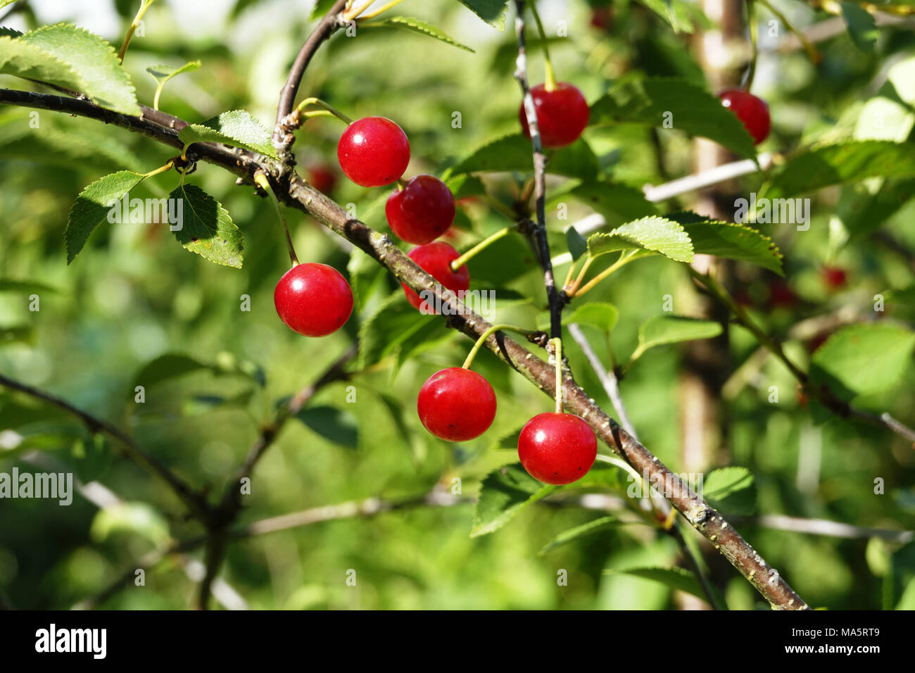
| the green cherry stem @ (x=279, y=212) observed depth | 22.0 cm |
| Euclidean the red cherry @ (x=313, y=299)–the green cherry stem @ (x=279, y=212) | 2.2 cm |
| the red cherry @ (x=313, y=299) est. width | 1.8 cm |
